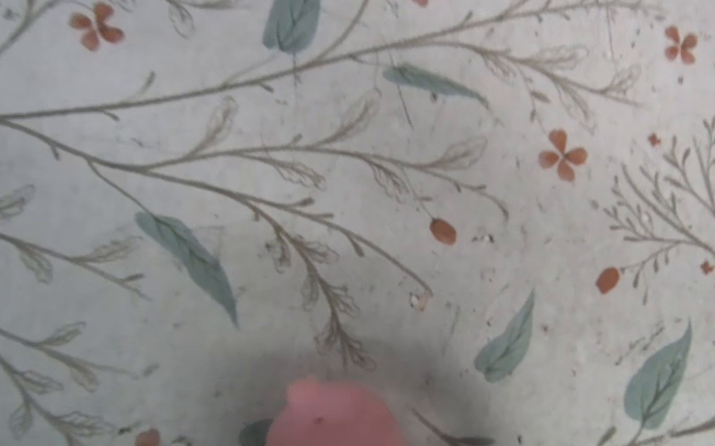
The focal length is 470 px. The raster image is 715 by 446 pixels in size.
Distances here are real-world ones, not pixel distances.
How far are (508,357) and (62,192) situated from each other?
11.9cm

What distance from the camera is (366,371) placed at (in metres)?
0.12

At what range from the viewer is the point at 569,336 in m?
0.12

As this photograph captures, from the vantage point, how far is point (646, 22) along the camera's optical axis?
14.7 centimetres

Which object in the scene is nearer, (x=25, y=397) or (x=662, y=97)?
(x=25, y=397)

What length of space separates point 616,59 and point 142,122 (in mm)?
135

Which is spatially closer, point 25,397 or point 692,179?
point 25,397

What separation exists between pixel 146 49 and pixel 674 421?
0.561ft

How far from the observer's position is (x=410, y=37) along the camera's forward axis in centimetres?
14.1

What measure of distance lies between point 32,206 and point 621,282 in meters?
0.15

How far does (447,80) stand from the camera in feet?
0.45

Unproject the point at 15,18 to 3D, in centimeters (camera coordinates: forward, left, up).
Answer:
(13.5, 8.4, 4.6)

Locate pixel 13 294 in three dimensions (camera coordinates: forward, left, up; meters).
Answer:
(0.119, 0.080, -0.017)

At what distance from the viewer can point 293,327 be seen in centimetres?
12.0

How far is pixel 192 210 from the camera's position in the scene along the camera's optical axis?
12.6 cm

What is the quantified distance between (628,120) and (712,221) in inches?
1.51

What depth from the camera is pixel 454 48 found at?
14.1 centimetres

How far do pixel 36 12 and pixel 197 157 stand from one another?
0.05 meters

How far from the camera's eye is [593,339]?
12.3cm

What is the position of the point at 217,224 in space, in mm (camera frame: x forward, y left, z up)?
(126, 35, -1)
